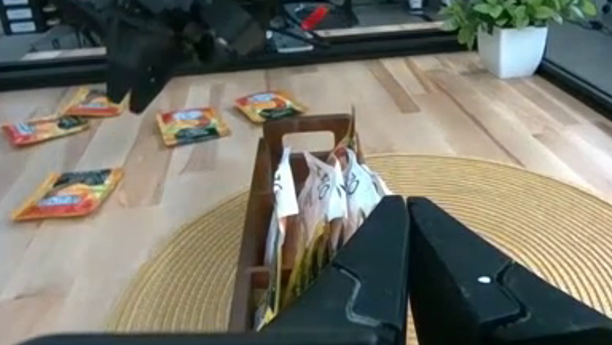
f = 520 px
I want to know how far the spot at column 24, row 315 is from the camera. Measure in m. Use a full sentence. The spot at column 24, row 315 appears at a camera distance of 0.337 m.
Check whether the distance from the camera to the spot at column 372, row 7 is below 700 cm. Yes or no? Yes.
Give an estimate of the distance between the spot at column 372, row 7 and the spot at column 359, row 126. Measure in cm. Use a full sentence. The 3D distance between the spot at column 372, row 7 and the spot at column 359, row 126 comes to 324.9 cm.
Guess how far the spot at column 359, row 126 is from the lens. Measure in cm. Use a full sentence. The spot at column 359, row 126 appears at a camera distance of 54.4 cm.
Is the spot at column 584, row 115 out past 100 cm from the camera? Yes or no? No.
